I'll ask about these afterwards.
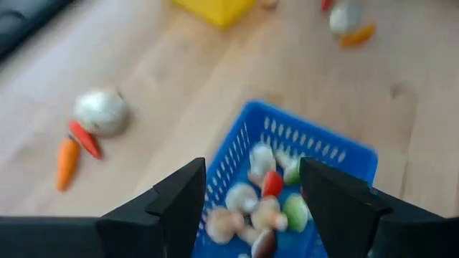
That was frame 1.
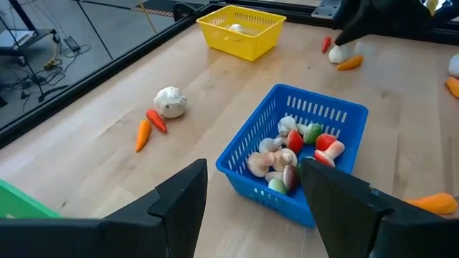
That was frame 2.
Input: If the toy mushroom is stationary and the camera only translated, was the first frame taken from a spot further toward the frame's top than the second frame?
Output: Yes
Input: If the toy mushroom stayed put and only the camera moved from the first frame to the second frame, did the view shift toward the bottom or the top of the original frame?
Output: The bottom
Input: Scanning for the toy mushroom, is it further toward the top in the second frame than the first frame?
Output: Yes
